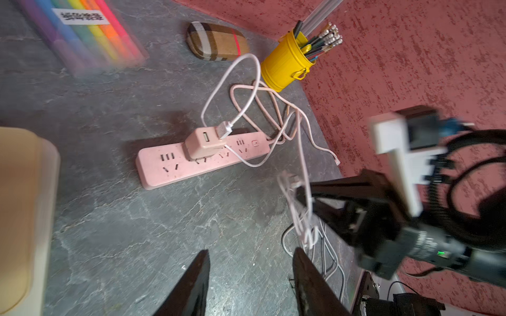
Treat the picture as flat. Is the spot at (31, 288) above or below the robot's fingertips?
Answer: Below
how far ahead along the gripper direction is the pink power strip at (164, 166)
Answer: 0.125 m
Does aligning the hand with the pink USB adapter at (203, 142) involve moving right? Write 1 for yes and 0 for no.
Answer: 0
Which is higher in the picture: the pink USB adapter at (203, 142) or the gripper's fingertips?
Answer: The pink USB adapter at (203, 142)
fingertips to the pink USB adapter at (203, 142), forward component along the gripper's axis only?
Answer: 0.131 m
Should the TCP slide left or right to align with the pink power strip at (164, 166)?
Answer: Left
